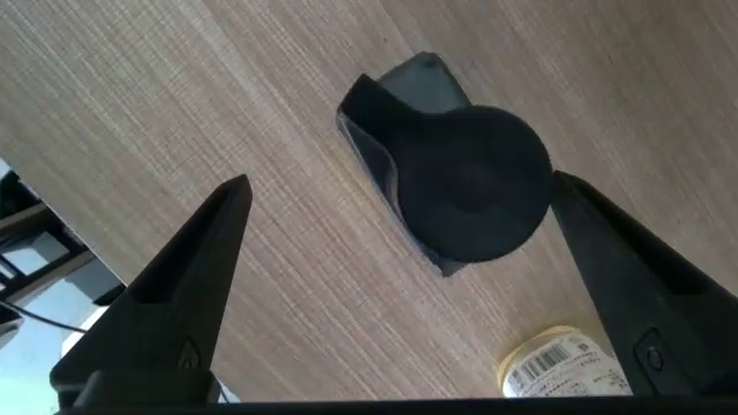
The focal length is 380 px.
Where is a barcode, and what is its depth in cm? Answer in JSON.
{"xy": [555, 355], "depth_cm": 20.8}
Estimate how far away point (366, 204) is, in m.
0.204
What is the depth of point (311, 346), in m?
0.216
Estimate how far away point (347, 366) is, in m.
0.219
